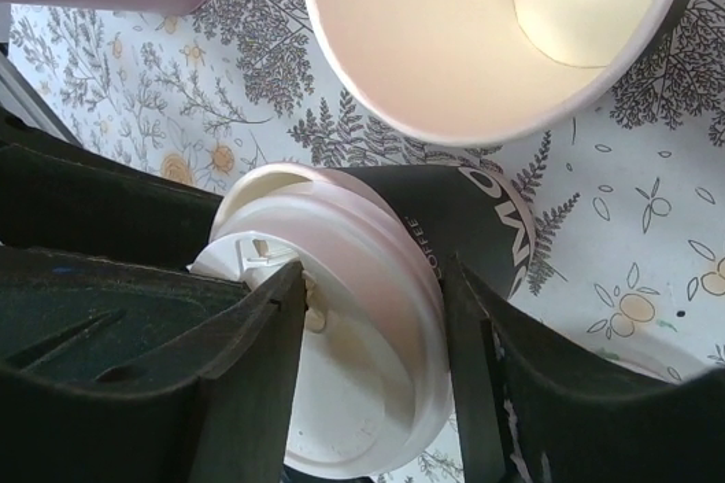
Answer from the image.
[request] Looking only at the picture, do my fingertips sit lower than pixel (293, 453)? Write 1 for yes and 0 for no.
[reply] 0
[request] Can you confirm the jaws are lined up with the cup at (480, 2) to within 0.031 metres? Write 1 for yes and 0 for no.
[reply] 0
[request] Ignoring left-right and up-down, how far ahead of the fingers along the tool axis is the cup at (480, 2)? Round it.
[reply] Around 0.09 metres
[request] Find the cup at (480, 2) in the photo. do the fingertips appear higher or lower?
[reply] Lower
